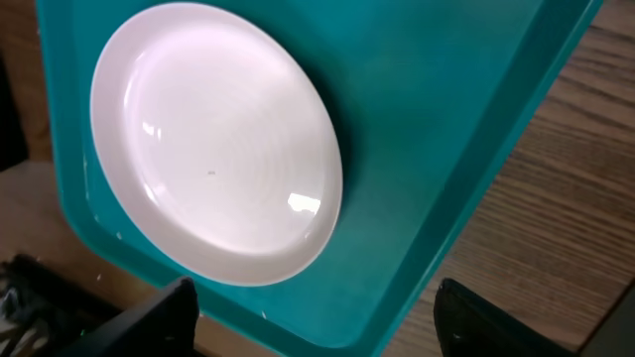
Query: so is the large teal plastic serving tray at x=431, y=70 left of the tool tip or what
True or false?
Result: False.
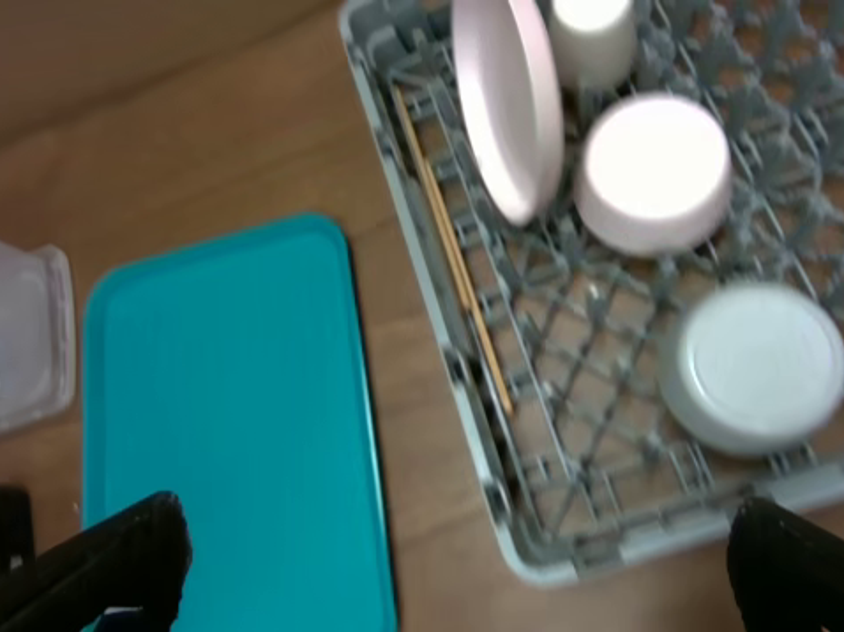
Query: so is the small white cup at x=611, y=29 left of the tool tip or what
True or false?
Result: False.
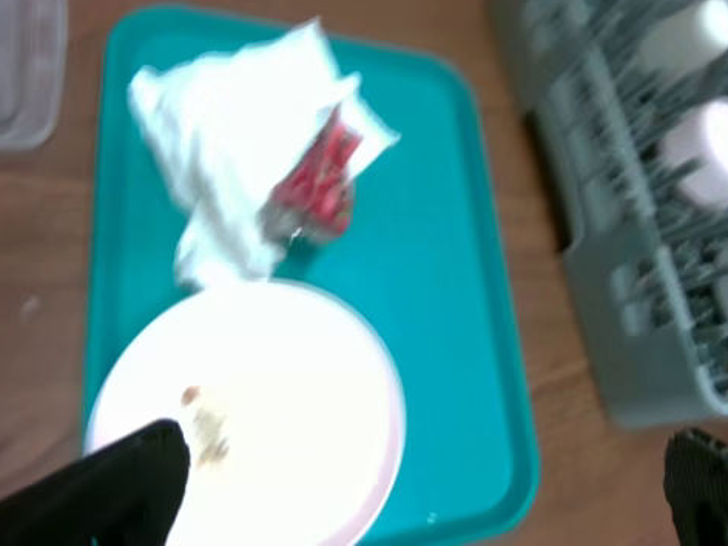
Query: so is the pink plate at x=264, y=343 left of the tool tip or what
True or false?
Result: True.
